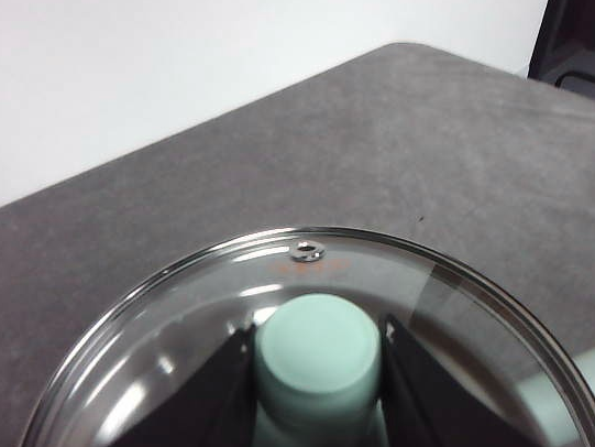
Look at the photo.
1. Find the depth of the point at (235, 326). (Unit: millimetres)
170 mm.
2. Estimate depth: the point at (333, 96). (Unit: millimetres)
668 mm.
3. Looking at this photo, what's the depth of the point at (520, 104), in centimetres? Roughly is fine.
65 cm.
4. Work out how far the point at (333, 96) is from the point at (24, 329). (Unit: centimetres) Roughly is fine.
46 cm.
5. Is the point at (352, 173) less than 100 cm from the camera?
Yes.
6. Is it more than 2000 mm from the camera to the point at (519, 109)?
No.
